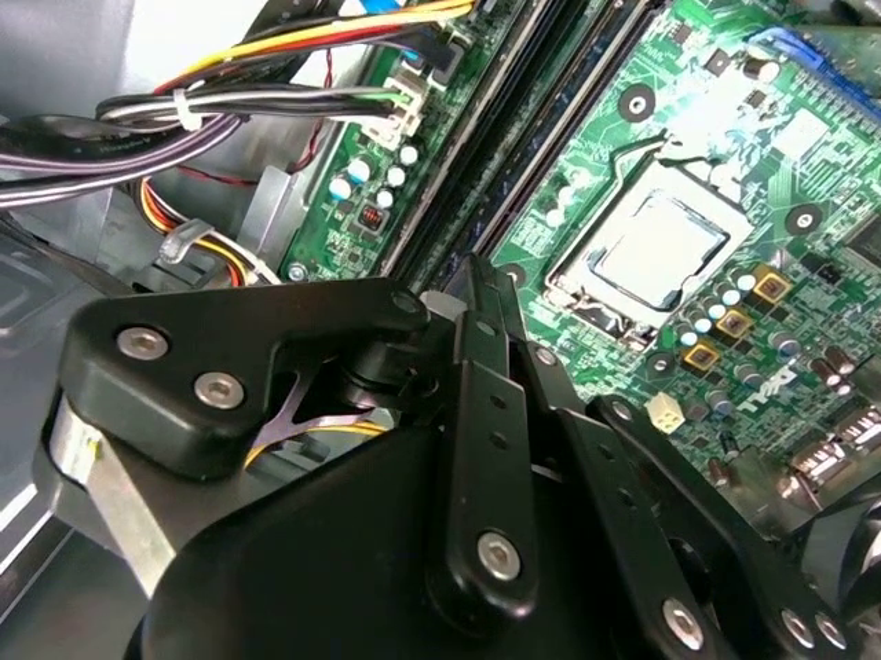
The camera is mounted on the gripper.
For the processor socket to be centred across the width of the image, it must move to the left.
camera-frame move from the motherboard near (x=690, y=253) to the processor socket near (x=662, y=237): 11 mm left, 6 mm up and 2 mm back
